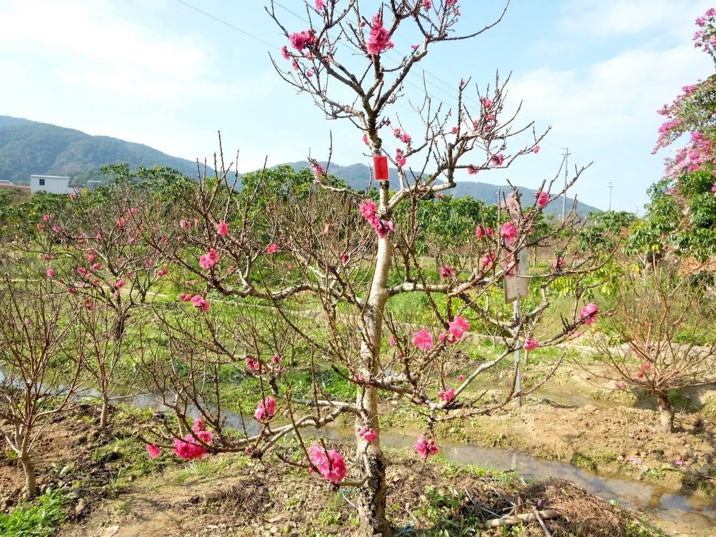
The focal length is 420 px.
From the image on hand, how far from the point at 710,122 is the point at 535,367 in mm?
9314

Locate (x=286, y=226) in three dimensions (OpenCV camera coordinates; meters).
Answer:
(-0.80, -0.47, 4.70)

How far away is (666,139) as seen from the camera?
12950 mm

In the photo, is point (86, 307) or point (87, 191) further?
point (87, 191)

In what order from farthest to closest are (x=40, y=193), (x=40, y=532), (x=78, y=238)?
1. (x=40, y=193)
2. (x=78, y=238)
3. (x=40, y=532)

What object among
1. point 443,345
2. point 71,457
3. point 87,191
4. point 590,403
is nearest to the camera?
point 443,345

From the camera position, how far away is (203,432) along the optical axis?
199 cm

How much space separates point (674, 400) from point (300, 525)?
5.37 meters

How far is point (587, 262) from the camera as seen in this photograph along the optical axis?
7.25 ft

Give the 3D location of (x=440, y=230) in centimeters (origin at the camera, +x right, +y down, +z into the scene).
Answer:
(313, -143, 1594)

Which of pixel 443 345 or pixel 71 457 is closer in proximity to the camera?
pixel 443 345

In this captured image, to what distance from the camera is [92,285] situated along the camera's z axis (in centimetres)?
468

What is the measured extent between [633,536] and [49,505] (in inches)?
163

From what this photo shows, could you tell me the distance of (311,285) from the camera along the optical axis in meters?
2.13

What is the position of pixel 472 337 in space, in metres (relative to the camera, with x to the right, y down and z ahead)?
(2.12, 1.28, 7.83)

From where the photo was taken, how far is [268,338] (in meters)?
5.29

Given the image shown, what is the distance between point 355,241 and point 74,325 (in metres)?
3.05

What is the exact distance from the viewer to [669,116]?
1240 cm

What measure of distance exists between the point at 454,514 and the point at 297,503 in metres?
1.15

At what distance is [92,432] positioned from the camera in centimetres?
422

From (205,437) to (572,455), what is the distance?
394 cm

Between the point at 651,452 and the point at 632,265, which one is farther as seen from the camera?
the point at 632,265

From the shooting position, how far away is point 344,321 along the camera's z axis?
13.6 feet
